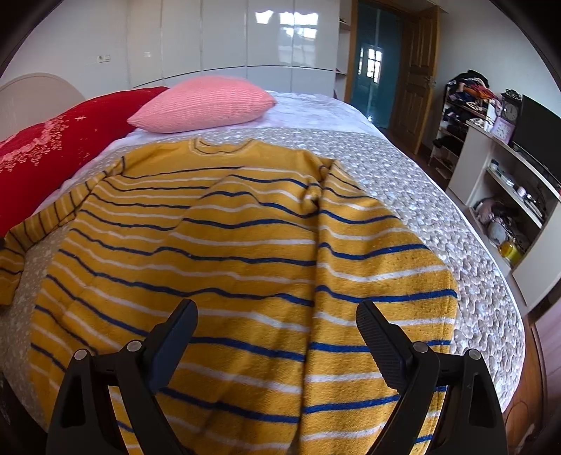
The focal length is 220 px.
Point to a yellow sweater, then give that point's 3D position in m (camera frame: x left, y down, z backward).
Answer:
(245,252), at (0.028, 0.010, -0.191)

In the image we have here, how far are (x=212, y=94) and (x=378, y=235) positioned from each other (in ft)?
1.730

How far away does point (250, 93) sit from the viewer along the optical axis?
46.2 cm

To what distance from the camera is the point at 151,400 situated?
42 millimetres

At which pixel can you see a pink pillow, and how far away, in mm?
(207, 105), 463 mm

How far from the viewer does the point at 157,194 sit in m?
0.273

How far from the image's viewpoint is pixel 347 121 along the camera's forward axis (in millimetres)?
653

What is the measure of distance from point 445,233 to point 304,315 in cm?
24.4

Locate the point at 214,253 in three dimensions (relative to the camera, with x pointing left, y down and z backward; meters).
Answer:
(0.057, 0.011, -0.191)

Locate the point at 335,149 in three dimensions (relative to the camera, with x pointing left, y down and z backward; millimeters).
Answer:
(-122, -194, -421)

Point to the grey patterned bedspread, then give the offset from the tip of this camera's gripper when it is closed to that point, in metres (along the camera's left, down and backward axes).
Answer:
(438, 210), offset (-0.261, -0.087, -0.150)

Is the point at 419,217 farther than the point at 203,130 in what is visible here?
No

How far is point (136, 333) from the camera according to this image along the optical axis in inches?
5.23

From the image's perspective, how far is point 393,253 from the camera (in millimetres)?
170

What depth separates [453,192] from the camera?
1.232 meters

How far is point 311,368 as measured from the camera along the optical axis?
0.402 ft

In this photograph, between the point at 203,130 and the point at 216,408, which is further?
the point at 203,130

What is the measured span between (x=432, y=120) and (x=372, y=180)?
2261 millimetres

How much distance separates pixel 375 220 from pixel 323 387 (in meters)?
0.162

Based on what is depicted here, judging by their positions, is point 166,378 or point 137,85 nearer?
point 166,378

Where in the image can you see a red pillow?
[60, 140]
